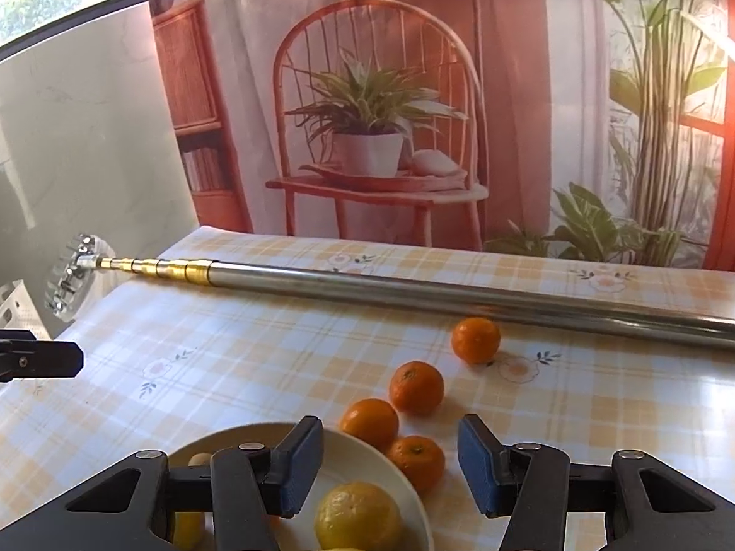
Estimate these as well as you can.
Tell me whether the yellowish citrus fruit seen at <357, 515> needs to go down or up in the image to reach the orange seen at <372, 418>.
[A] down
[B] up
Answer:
[B]
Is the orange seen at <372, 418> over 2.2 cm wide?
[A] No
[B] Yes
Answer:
[B]
